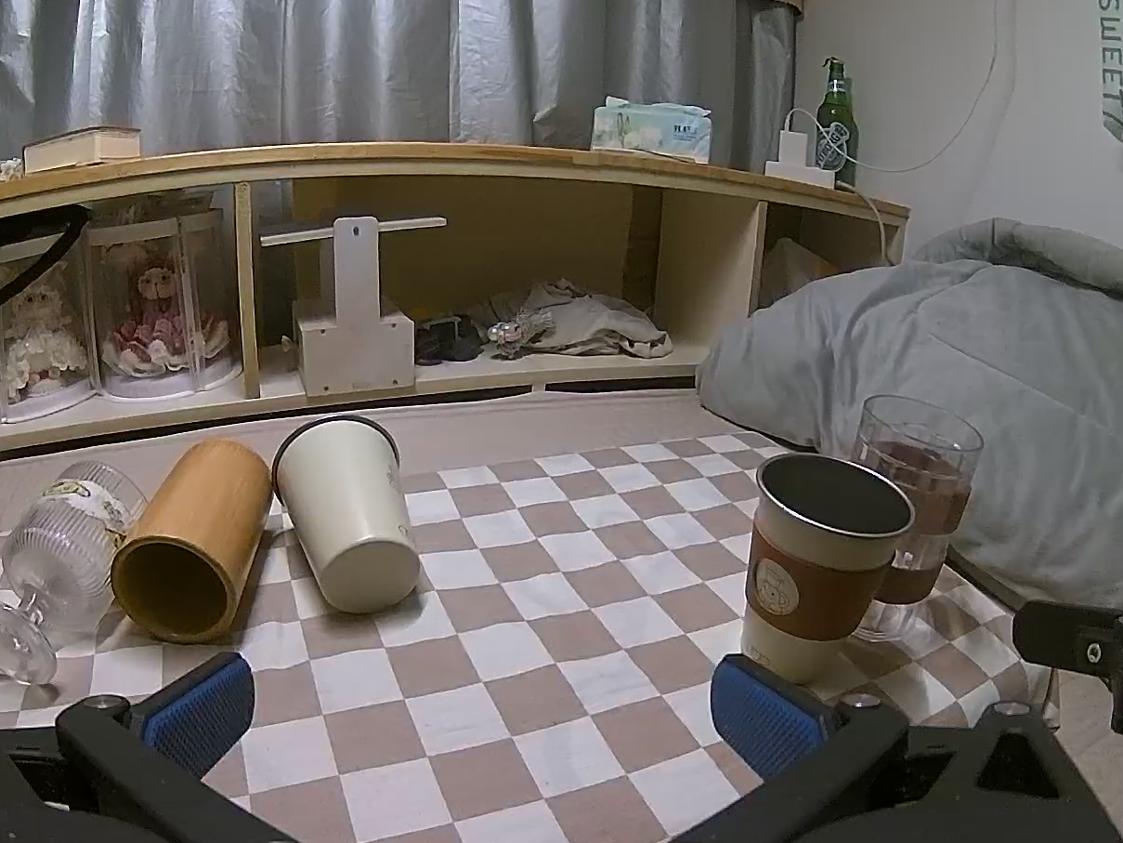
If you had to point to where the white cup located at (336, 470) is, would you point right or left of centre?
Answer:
Left.
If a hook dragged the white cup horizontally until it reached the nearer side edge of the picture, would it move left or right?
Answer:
Left.
